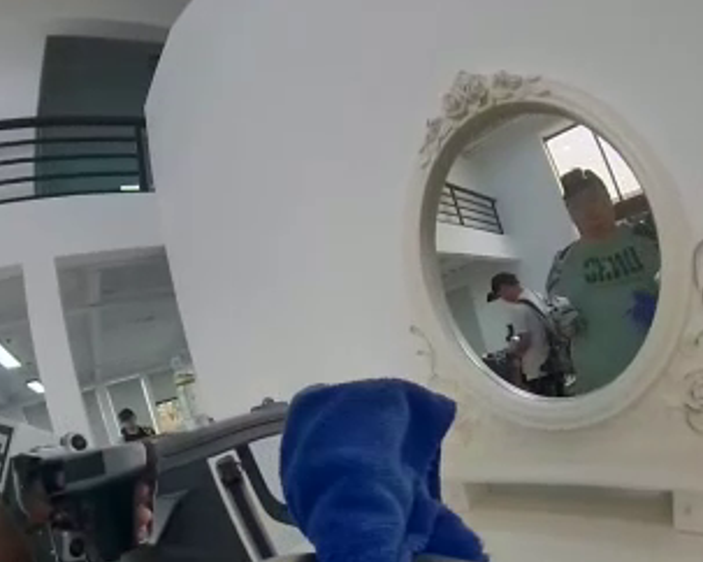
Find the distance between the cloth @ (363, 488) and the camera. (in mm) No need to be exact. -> 85
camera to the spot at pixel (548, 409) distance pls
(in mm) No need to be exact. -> 579
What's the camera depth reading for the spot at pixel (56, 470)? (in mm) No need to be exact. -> 207
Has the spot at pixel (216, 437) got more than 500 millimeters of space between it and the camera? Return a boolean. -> True
